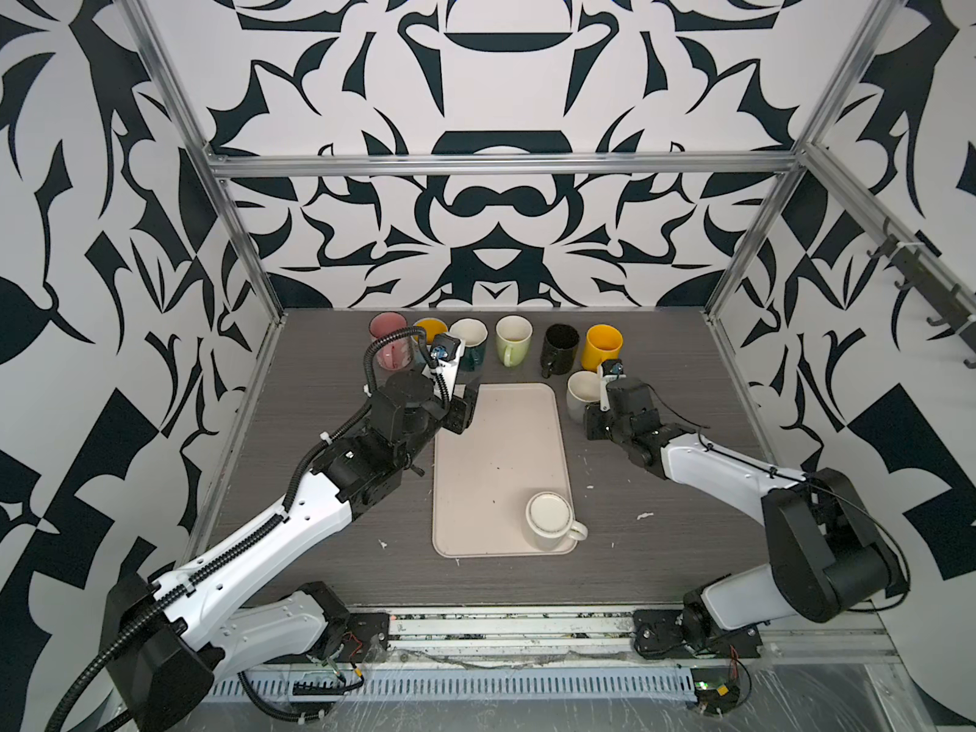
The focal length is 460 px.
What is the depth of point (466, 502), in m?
0.902
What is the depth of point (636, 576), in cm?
81.8
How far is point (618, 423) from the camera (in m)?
0.778
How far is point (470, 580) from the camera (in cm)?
81.8
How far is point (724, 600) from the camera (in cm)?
61.6
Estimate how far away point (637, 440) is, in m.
0.697
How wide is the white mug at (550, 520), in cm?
9.3
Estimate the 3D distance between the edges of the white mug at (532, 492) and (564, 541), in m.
0.095
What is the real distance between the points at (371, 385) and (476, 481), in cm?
46.9
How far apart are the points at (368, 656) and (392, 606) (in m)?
0.081
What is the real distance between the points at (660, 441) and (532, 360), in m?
0.497
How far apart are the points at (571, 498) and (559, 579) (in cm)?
14.8
